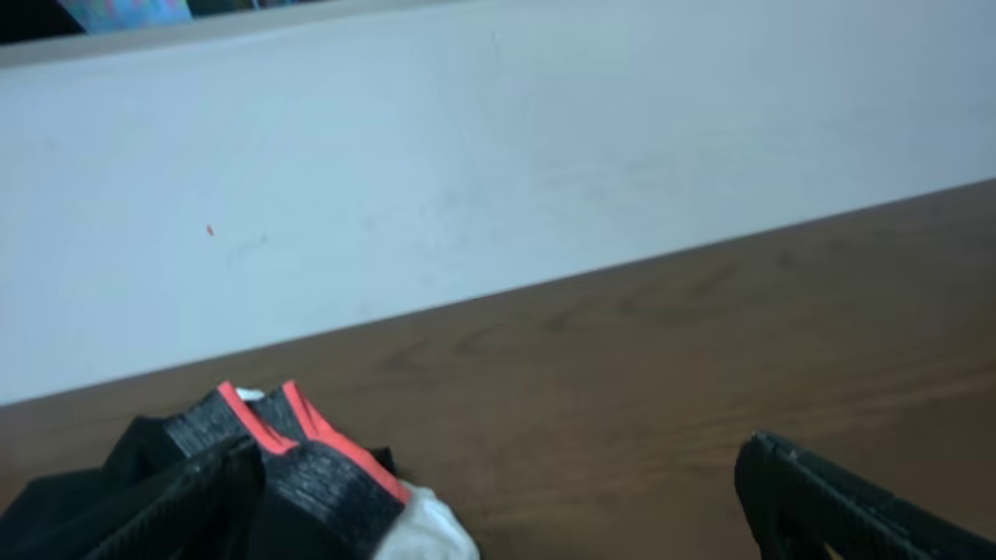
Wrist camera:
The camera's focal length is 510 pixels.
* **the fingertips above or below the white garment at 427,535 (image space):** above
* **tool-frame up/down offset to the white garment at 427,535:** down 22.3 centimetres
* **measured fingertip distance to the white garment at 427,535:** 27.4 centimetres
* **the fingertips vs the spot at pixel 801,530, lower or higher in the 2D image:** higher
